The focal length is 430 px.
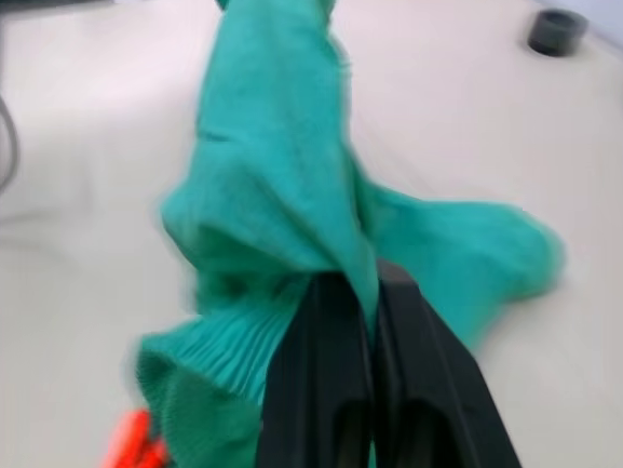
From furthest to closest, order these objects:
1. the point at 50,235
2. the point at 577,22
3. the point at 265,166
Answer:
the point at 577,22
the point at 50,235
the point at 265,166

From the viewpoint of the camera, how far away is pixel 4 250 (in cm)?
33.8

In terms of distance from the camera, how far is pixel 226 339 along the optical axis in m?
0.10

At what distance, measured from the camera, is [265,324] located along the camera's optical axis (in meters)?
0.10

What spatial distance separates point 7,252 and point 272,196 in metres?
0.35

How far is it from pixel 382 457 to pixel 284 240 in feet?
0.13

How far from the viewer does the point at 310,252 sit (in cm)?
8.0

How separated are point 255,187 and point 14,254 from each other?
0.34 metres

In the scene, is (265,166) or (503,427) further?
(265,166)

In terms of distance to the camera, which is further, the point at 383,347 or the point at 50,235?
the point at 50,235

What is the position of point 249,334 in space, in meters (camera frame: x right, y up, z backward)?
(-0.015, -0.024, -0.103)

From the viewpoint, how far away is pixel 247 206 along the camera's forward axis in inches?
3.45

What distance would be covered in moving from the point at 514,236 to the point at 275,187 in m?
0.25

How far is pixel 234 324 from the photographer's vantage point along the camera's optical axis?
0.10 metres

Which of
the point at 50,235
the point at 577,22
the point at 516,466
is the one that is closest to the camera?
the point at 516,466

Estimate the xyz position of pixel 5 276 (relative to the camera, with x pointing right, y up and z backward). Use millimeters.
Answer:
(-239, -33, -325)

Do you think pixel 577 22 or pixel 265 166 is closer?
pixel 265 166

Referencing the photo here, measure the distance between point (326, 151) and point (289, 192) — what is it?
0.044 ft

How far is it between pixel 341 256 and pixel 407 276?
0.48 inches

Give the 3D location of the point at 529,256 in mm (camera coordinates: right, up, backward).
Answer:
(146, -15, -280)

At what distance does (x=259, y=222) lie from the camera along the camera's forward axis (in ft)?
0.28

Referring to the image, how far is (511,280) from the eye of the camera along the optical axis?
27.2 centimetres

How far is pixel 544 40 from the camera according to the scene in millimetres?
545
